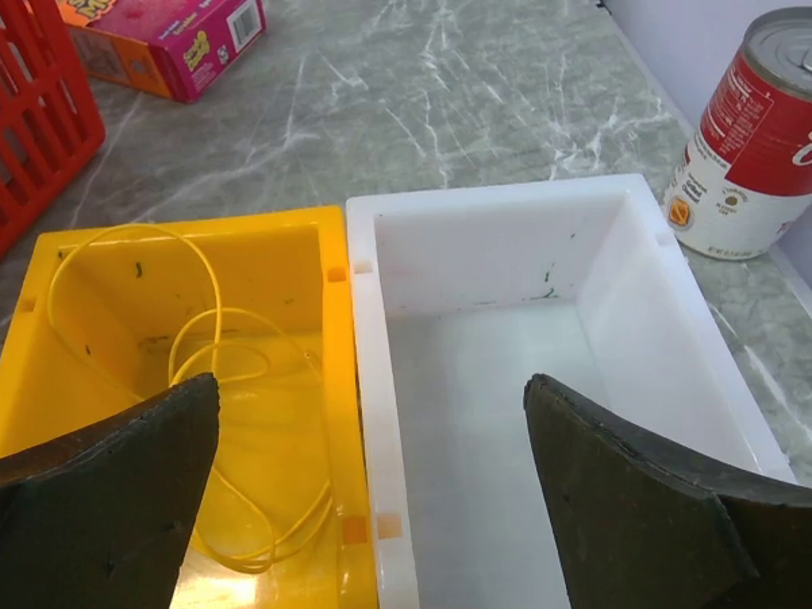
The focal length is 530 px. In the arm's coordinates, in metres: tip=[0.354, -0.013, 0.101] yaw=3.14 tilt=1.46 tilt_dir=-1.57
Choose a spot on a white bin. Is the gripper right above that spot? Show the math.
White bin: pixel (492, 286)
Where the gripper would land: (375, 409)
Error right in the image ~ 0.050 m
Error up in the image ~ 0.086 m
Image right, in the arm's axes = (cos(yaw), sin(yaw)) = (cos(3.14), sin(3.14)) = (-1.000, 0.002)
Image up, in the arm's axes = (-sin(yaw), cos(yaw)) = (-0.002, -1.000)
Move = error right * image right + error up * image up = 0.050 * (-1.000, 0.002) + 0.086 * (-0.002, -1.000) = (-0.050, -0.086) m
Target = tip + move = (0.354, -0.013) + (-0.050, -0.086) = (0.304, -0.099) m
Distance to move = sqrt((-0.050)**2 + (-0.086)**2) = 0.099 m
Lined up (within 0.02 m)? 0.099 >= 0.02, so no
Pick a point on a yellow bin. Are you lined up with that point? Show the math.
Yellow bin: pixel (129, 290)
Where the gripper would land: (375, 409)
Error right in the image ~ -0.107 m
Error up in the image ~ 0.066 m
Image right, in the arm's axes = (cos(yaw), sin(yaw)) = (cos(3.14), sin(3.14)) = (-1.000, 0.002)
Image up, in the arm's axes = (-sin(yaw), cos(yaw)) = (-0.002, -1.000)
Move = error right * image right + error up * image up = -0.107 * (-1.000, 0.002) + 0.066 * (-0.002, -1.000) = (0.107, -0.066) m
Target = tip + move = (0.354, -0.013) + (0.107, -0.066) = (0.461, -0.079) m
Distance to move = sqrt(0.107**2 + (-0.066)**2) = 0.126 m
Lined up (within 0.02 m)? 0.126 >= 0.02, so no
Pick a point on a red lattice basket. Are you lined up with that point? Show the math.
Red lattice basket: pixel (23, 118)
Where the gripper would land: (375, 409)
Error right in the image ~ -0.194 m
Error up in the image ~ 0.180 m
Image right, in the arm's axes = (cos(yaw), sin(yaw)) = (cos(3.14), sin(3.14)) = (-1.000, 0.002)
Image up, in the arm's axes = (-sin(yaw), cos(yaw)) = (-0.002, -1.000)
Move = error right * image right + error up * image up = -0.194 * (-1.000, 0.002) + 0.180 * (-0.002, -1.000) = (0.194, -0.180) m
Target = tip + move = (0.354, -0.013) + (0.194, -0.180) = (0.548, -0.193) m
Distance to move = sqrt(0.194**2 + (-0.180)**2) = 0.265 m
Lined up (within 0.02 m)? 0.265 >= 0.02, so no
